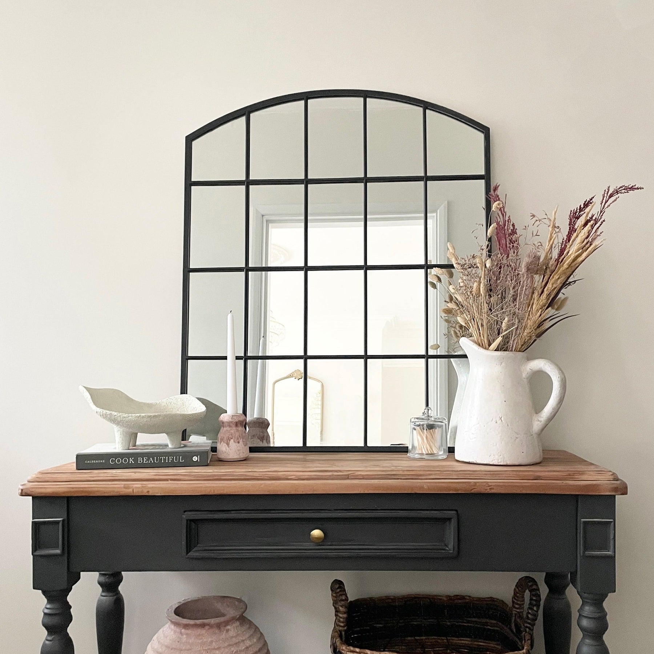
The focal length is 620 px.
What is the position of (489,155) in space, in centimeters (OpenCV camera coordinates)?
(46, -49, 174)

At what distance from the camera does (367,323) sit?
1.74m

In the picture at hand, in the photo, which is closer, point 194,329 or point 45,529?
point 45,529

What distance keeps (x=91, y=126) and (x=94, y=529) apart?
1.18 metres

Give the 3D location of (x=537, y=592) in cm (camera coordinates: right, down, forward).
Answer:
(53, 67, 155)

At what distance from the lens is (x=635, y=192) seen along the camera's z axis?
1.73 meters

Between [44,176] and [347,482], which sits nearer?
[347,482]

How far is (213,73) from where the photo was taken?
1841 mm

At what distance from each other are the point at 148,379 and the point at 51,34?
1.09 metres

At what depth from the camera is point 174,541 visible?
1331 millimetres

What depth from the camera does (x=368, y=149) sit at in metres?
1.77

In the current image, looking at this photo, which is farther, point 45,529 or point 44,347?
point 44,347

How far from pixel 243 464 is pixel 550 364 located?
0.77 meters

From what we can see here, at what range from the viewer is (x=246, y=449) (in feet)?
5.10

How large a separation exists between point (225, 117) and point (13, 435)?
1.12 meters

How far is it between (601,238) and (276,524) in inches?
46.6

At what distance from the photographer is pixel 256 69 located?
183 centimetres

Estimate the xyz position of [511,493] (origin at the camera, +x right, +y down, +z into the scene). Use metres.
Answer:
(0.39, 0.35, 1.31)

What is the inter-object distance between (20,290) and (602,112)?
1769mm

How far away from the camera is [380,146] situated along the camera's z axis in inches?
69.7

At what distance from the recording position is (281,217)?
1.79 m
